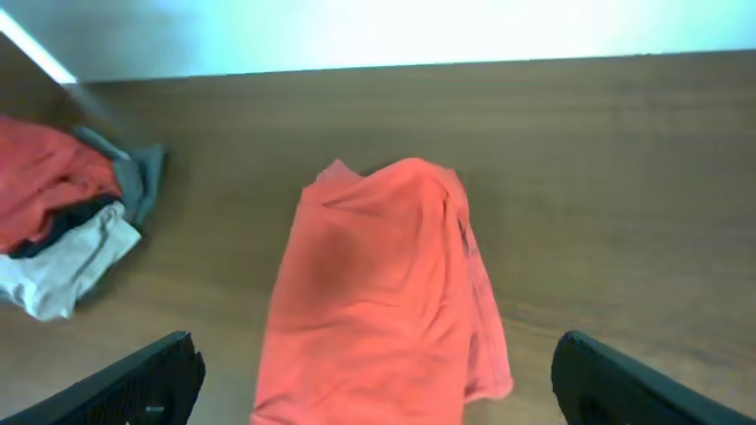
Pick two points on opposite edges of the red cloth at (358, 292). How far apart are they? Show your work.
Physical size ≈ 23.2 cm
Opposite edges: (274, 292), (491, 292)
Size in the image = 491 − 274 = 217 px
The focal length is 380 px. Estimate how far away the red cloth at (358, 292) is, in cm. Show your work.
Depth = focal length × physical size / size in the image = 380 × 23.2 / 217 = 40.6 cm
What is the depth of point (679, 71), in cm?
50.1
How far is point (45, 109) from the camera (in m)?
0.870
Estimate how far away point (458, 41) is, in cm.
59.2
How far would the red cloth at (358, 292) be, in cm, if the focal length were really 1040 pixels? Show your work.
Depth = focal length × physical size / size in the image = 1040 × 23.2 / 217 = 111.2 cm
